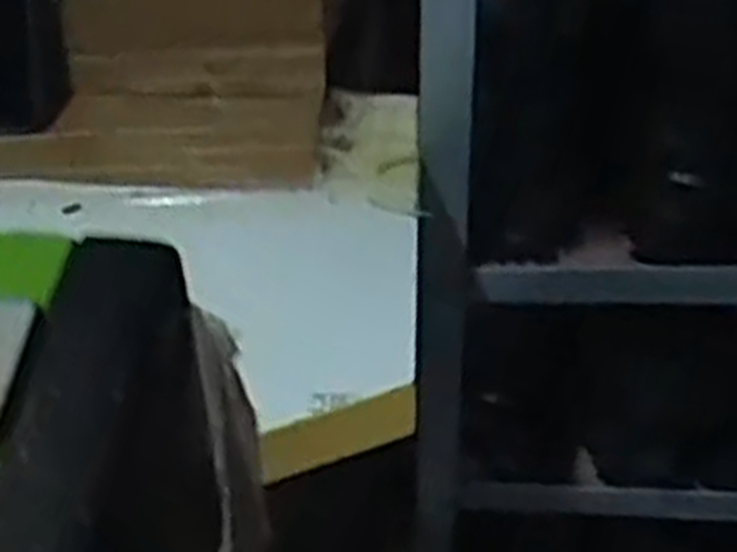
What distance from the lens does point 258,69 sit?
83.1 centimetres

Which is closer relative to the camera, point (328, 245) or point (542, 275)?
point (328, 245)

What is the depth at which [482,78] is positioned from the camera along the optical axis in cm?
80.8

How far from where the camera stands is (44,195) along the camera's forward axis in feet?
2.479

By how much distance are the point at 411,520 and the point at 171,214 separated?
0.443 metres

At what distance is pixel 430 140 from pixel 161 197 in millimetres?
186

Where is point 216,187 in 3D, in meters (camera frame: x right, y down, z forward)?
(-0.095, -0.056, 0.749)

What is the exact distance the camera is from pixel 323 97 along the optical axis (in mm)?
823

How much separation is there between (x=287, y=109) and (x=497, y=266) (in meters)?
0.179

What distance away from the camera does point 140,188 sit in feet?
2.470

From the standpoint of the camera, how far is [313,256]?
766 millimetres

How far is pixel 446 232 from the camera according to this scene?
816 mm

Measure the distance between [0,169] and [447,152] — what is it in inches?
11.82

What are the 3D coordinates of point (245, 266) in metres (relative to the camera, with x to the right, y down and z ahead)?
(-0.081, -0.006, 0.793)

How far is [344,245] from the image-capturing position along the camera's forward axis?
2.459ft

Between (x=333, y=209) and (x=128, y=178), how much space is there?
139 millimetres

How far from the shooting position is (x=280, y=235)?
0.761 m

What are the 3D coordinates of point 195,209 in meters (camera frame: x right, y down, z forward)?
(-0.110, -0.043, 0.758)

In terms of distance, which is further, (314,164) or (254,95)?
(254,95)

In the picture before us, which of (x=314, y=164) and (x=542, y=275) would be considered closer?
(x=314, y=164)
